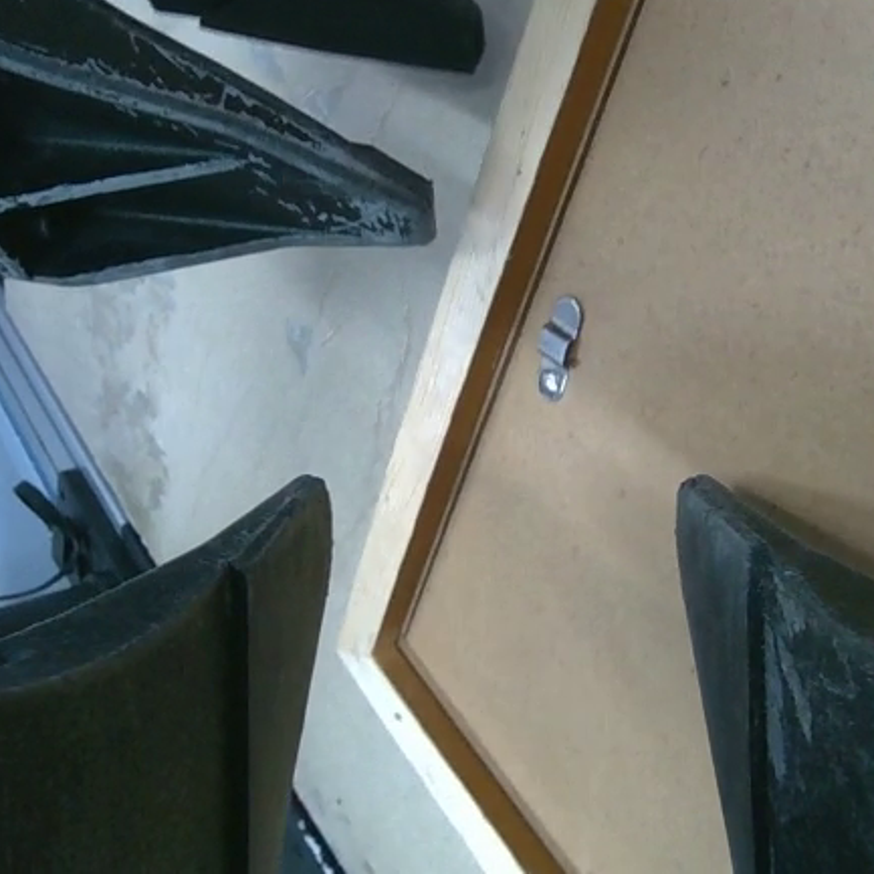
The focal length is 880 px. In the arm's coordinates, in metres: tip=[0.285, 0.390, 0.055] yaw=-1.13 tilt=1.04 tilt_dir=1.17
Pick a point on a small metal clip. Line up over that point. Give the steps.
Small metal clip: pixel (558, 348)
Spot straight below the gripper: (630, 460)
Gap right in the picture ≈ -0.017 m
Gap up in the picture ≈ 0.020 m
Picture right, in the arm's axes = (cos(yaw), sin(yaw)) = (cos(-1.13), sin(-1.13)) = (0.427, -0.904)
Picture up, in the arm's axes = (-sin(yaw), cos(yaw)) = (0.904, 0.427)
Move = gap right × picture right + gap up × picture up = -0.017 × (0.427, -0.904) + 0.020 × (0.904, 0.427) = (0.011, 0.024) m
Target = tip + move = (0.285, 0.390) + (0.011, 0.024) = (0.296, 0.414) m
Distance to move = √(0.011² + 0.024²) = 0.026 m
Already lined up (within 0.02 m)? 0.026 ≥ 0.02, so no
